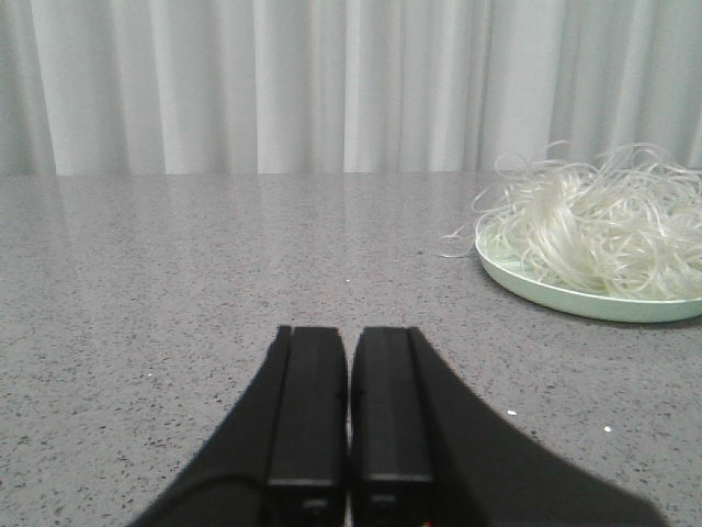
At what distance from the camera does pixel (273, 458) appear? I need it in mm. ~74 mm.
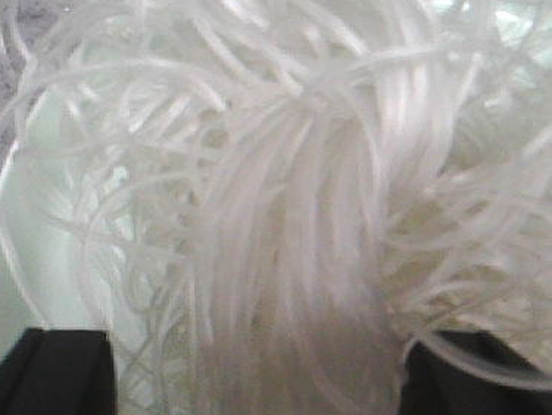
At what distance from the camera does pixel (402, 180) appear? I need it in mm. ~118 mm.
